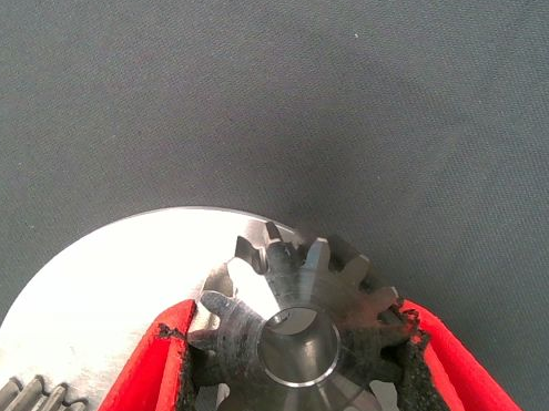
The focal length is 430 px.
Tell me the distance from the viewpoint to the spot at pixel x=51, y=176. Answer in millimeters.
127

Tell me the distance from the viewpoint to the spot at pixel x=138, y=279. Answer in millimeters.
129

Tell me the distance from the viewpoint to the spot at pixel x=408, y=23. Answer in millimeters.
132

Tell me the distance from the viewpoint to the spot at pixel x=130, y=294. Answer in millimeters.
129

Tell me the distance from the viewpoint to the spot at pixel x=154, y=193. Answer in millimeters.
131

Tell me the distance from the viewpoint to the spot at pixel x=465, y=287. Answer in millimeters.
146

